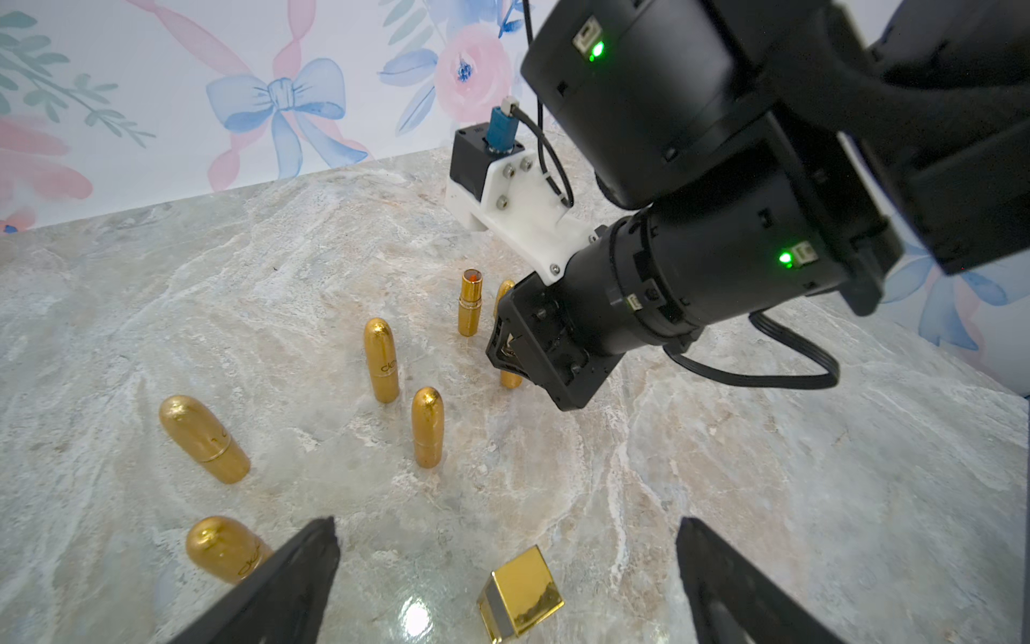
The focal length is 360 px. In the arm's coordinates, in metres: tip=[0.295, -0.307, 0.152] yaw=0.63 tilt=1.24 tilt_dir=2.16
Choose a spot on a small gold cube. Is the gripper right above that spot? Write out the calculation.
Small gold cube: pixel (521, 590)
Where the gripper would land: (473, 619)
Offset right in the picture: about 0.015 m
Offset up in the picture: about 0.000 m
Picture right, in the arm's axes = (cos(yaw), sin(yaw)) = (cos(0.63), sin(0.63)) = (0.808, 0.589)
Picture up, in the arm's axes = (-sin(yaw), cos(yaw)) = (-0.589, 0.808)
Move = offset right * picture right + offset up * picture up = 0.015 * (0.808, 0.589) + 0.000 * (-0.589, 0.808) = (0.012, 0.009) m
Goal = tip + move = (0.295, -0.307) + (0.012, 0.009) = (0.307, -0.298) m
Distance to move = sqrt(0.012^2 + 0.009^2) = 0.015 m
Lined up (within 0.02 m)? 0.015 < 0.02, so yes
